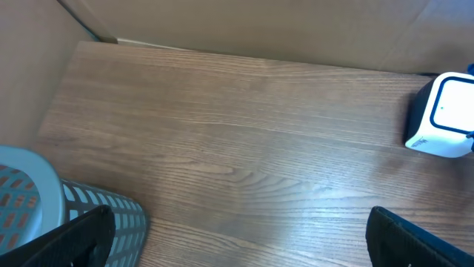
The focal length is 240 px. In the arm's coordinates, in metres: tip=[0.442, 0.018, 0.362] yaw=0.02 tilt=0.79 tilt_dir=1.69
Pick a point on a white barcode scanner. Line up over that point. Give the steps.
White barcode scanner: at (440, 119)
Going straight down, the gripper lands at: (255, 217)
Offset right in the picture ≈ 0.305 m
Offset up in the picture ≈ 0.152 m
Picture right, in the arm's axes = (cos(yaw), sin(yaw)) = (cos(0.02), sin(0.02)) = (1.000, 0.020)
Picture up, in the arm's axes = (-sin(yaw), cos(yaw)) = (-0.020, 1.000)
Move = offset right × picture right + offset up × picture up = 0.305 × (1.000, 0.020) + 0.152 × (-0.020, 1.000) = (0.302, 0.158) m
New position = tip + move = (0.442, 0.018) + (0.302, 0.158) = (0.744, 0.176) m
Length of the move = √(0.302² + 0.158²) = 0.341 m
Lined up before the move (within 0.02 m)? 0.341 ≥ 0.02, so no
